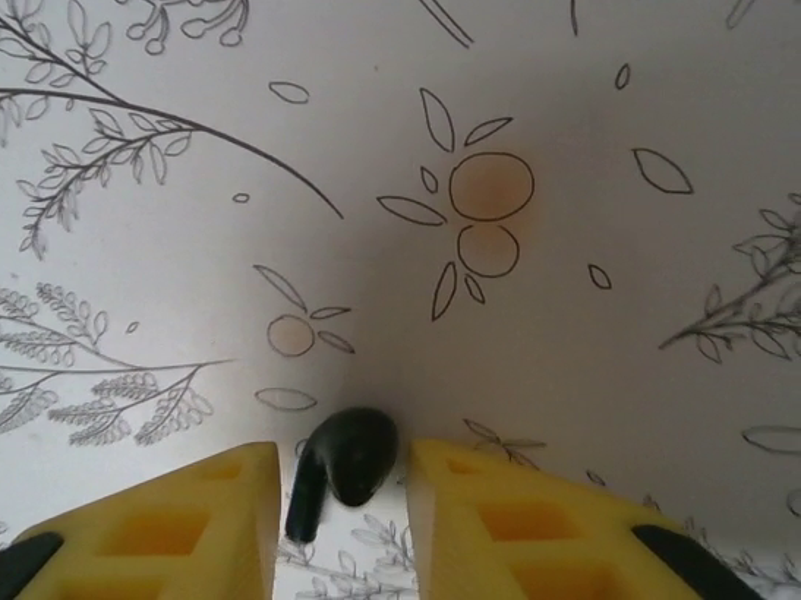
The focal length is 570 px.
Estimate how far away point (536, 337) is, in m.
0.092
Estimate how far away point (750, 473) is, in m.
0.088
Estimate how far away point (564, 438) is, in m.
0.094
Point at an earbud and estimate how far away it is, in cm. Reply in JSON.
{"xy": [347, 454], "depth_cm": 9.3}
